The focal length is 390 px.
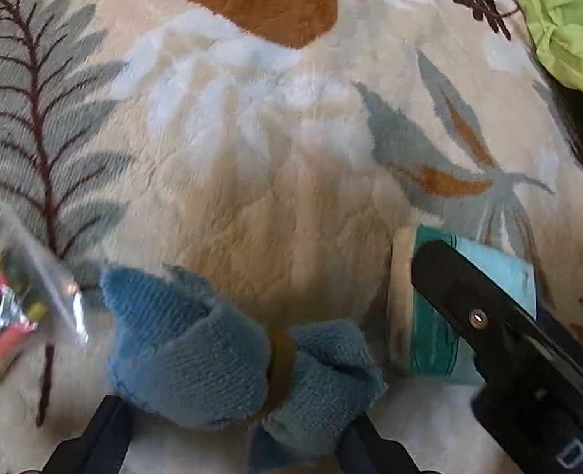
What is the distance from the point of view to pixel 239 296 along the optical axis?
0.404 feet

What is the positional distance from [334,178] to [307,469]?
10.4 centimetres

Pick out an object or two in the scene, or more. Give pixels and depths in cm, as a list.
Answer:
- leaf-print blanket [223, 138]: 13.5 cm

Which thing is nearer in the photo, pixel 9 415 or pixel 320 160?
pixel 9 415

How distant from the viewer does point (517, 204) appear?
0.19 meters

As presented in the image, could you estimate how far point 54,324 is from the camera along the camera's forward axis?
10.3 cm

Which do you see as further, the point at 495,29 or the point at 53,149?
the point at 495,29

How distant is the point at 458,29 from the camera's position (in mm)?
221

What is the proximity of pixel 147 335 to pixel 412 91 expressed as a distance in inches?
6.45

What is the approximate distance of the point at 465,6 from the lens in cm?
23.8

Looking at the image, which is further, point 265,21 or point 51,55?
point 265,21

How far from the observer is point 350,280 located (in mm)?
137

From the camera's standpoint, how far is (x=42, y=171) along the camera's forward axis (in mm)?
113

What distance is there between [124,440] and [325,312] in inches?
3.02

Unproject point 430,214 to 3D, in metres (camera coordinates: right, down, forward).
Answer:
(0.059, -0.011, 0.161)

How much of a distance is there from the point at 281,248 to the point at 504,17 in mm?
294

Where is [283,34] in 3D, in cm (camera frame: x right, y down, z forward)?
(-0.1, -8.8, 15.5)

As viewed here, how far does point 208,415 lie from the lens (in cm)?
9.0
